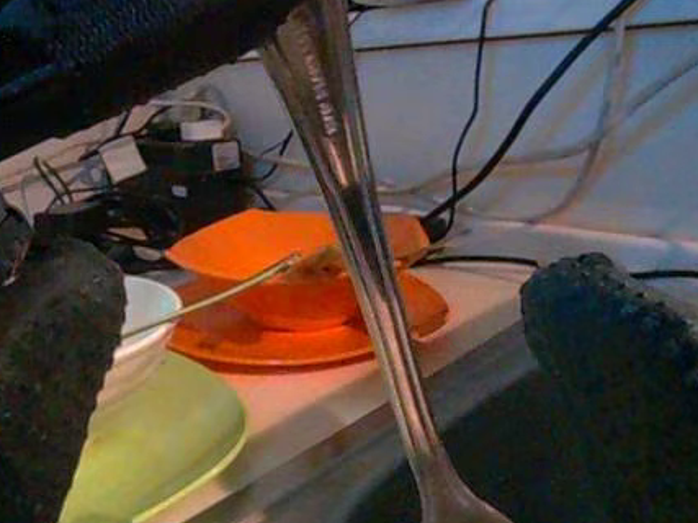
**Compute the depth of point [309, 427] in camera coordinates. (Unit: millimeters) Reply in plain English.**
Along the camera's viewing axis, point [309, 427] is 341 millimeters out.

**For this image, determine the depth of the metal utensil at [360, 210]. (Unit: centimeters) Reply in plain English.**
The estimated depth of the metal utensil at [360, 210] from the camera is 10.5 centimeters.

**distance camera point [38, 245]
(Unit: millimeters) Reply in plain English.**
In this image, the depth of point [38, 245] is roughly 92 millimeters.

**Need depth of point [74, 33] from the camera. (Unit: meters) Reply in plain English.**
Point [74, 33] lies at roughly 0.071 meters from the camera.

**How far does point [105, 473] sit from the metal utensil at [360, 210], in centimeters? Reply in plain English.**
Measured point to point, the metal utensil at [360, 210] and point [105, 473] are 23.3 centimeters apart.

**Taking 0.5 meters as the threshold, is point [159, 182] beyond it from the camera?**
Yes

